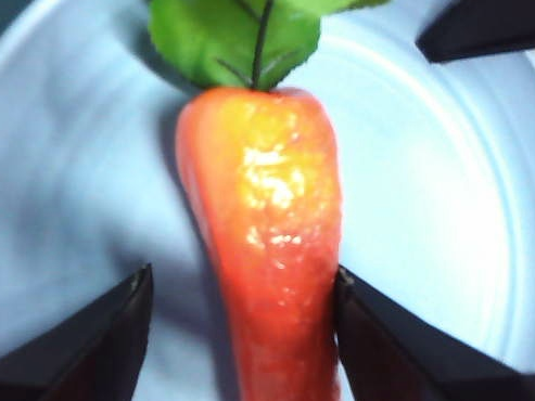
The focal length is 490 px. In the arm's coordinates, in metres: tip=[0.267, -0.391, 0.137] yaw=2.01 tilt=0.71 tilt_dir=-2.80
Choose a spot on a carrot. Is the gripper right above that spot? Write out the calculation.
Carrot: at (266, 216)
Where the gripper would land: (242, 282)
Offset right in the picture ~ 0.005 m
Offset up in the picture ~ 0.012 m
Picture right, in the arm's axes = (cos(yaw), sin(yaw)) = (cos(2.01), sin(2.01)) = (-0.425, 0.905)
Picture up, in the arm's axes = (-sin(yaw), cos(yaw)) = (-0.905, -0.425)
Move = offset right * picture right + offset up * picture up = 0.005 * (-0.425, 0.905) + 0.012 * (-0.905, -0.425) = (-0.013, -0.001) m
Goal = tip + move = (0.267, -0.391) + (-0.013, -0.001) = (0.254, -0.392) m
Length of the move = sqrt((-0.013)**2 + (-0.001)**2) = 0.013 m
Lined up (within 0.02 m)? 0.013 < 0.02, so yes
